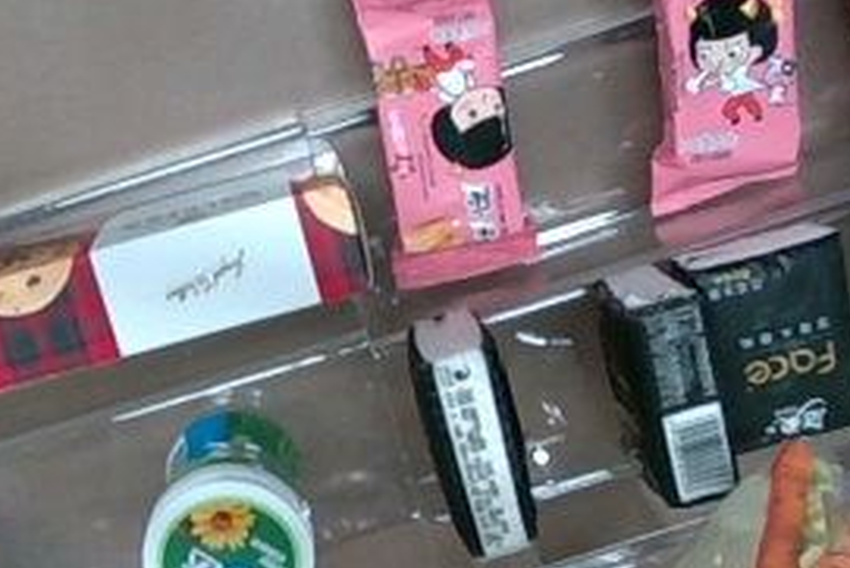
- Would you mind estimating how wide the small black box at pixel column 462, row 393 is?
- Best guess: 3.0 cm.
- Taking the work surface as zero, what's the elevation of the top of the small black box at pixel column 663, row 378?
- Its top is 14.7 cm up.
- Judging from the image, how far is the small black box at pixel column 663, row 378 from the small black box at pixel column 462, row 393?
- Around 6.6 cm.
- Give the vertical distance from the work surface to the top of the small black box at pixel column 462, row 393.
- Its top is 14.6 cm up.
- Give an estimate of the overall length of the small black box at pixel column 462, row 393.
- Probably 8.6 cm.
